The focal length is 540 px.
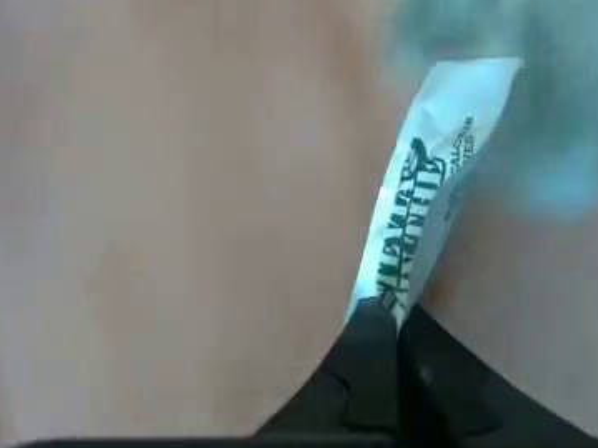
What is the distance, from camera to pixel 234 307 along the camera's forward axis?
0.381 feet

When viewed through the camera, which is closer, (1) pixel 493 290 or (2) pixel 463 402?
(2) pixel 463 402

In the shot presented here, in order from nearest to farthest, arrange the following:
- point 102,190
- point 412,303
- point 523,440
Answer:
point 523,440
point 412,303
point 102,190

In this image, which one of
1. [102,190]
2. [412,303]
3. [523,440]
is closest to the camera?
[523,440]

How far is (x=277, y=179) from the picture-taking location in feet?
0.39

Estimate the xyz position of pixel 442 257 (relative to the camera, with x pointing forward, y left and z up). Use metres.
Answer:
(0.110, -0.030, -0.007)

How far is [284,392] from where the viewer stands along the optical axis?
4.40 inches

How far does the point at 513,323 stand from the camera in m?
0.11

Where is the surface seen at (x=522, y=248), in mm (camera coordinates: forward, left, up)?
(109, -47, -5)

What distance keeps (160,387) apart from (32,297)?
0.116 feet

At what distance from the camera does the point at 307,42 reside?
12.3cm

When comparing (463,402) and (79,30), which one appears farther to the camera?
(79,30)

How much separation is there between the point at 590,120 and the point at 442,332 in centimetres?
5.8

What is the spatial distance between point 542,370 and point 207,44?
102mm

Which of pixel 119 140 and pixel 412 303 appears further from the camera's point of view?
pixel 119 140

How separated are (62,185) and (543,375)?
0.367 feet

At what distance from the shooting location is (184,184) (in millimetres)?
122

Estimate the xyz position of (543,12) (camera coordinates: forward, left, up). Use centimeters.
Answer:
(10.8, -5.1, 4.4)

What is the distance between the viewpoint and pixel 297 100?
0.12m

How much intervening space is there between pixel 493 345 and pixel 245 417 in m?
0.05

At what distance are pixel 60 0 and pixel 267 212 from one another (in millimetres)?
72

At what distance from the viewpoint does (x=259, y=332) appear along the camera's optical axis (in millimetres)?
115

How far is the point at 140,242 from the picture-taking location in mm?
121
